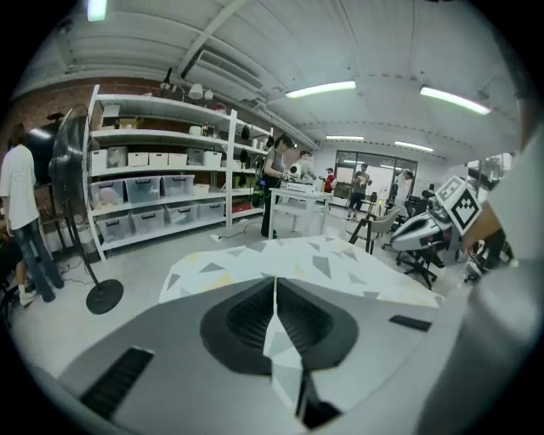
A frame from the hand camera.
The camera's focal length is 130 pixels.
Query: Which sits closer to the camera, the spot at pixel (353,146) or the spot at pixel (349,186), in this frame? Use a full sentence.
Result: Out of the spot at pixel (353,146) and the spot at pixel (349,186), closest to the camera is the spot at pixel (353,146).
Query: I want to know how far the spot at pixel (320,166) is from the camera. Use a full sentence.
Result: Along the camera's viewing axis, the spot at pixel (320,166) is 5.98 meters out.
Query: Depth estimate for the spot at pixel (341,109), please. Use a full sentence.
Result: From the lens, the spot at pixel (341,109) is about 2.56 meters away.
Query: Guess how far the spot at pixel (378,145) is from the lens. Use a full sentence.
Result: In camera coordinates, the spot at pixel (378,145) has a depth of 4.23 meters.
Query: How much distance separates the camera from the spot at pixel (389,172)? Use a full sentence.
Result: From where the picture was taken, the spot at pixel (389,172) is about 4.31 meters away.
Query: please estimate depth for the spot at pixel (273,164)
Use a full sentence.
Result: Relative to the camera, the spot at pixel (273,164) sits at a depth of 1.75 meters.
